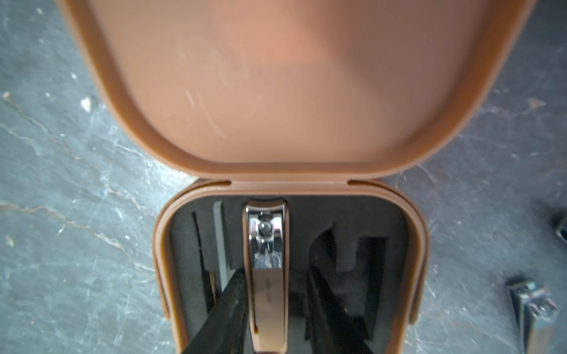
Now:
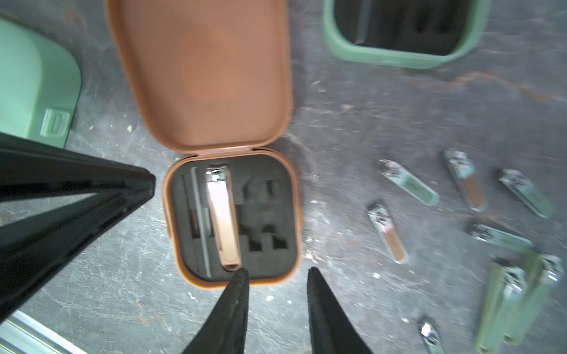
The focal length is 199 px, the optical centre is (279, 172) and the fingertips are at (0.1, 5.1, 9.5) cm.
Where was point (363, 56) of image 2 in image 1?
out of view
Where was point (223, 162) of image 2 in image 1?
[278, 197]
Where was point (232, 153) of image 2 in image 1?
[303, 188]
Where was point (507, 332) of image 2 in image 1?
out of view
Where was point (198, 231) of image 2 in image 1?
[219, 304]
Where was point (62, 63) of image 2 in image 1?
out of view
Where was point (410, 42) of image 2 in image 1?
out of view
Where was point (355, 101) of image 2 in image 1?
[555, 93]
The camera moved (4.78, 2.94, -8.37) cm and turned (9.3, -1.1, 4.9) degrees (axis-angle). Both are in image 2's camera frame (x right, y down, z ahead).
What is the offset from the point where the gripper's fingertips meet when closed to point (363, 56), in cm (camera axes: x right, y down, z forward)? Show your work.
In image 1: out of view, so can't triangulate
Depth by eye ≈ 14.9 cm
Right of the camera ≈ 6.3 cm
Down from the camera ≈ -8.1 cm
From the fingertips = (right, down, depth) - fingertips = (6.3, -8.1, 14.9) - (0.1, 5.1, 9.5) = (6.2, -13.2, 5.4) cm
Between the fingers? no
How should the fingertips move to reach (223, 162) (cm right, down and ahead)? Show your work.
In image 1: (278, 197)
Lens distortion: small
Corrected for the turn = (278, 197) rotated by (-9.3, 1.1, -4.9) degrees = (285, 231)
Parallax in y = 231 - 162 = 69 px
Pixels from centre = 231 - 172 = 59 px
Depth = (focal length × move down - pixels from centre × move ahead) / parallax = (199 × 2.94 - 59 × (-8.37)) / 69 = (585.06 - (-493.83)) / 69 = 1078.89 / 69 = 15.6 cm
Right of the camera = (x - centre x) × depth / focal length = (223 - 279) × 15.6 / 199 = -4.4 cm
Down from the camera = (y - centre y) × depth / focal length = (162 - 172) × 15.6 / 199 = -0.8 cm
From the fingertips = (right, down, depth) - fingertips = (-4.4, -0.8, 15.6) - (0.1, 5.1, 9.5) = (-4.5, -5.9, 6.1) cm
Between the fingers? no
